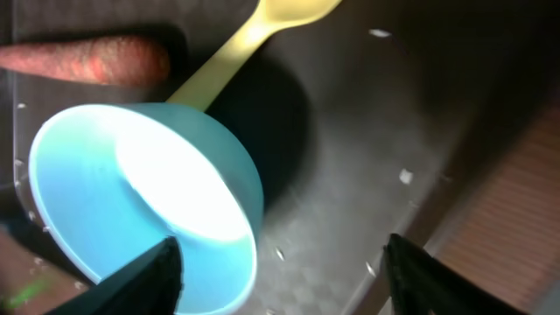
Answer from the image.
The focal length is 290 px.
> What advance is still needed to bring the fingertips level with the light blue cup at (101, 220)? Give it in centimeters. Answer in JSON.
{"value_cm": 6}
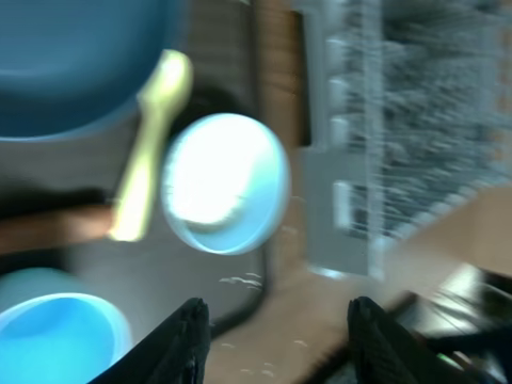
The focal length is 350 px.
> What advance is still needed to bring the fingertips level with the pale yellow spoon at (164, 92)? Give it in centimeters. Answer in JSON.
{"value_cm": 22}
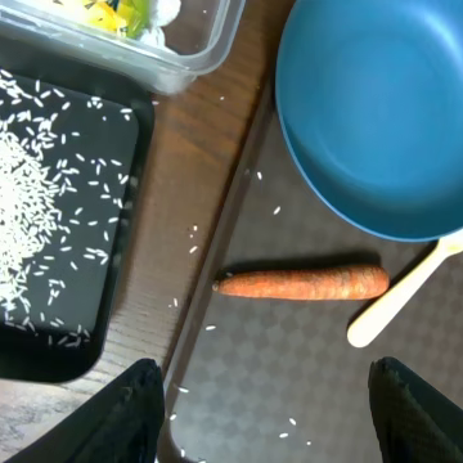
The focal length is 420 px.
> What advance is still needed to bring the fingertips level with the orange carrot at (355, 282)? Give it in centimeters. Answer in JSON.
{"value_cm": 19}
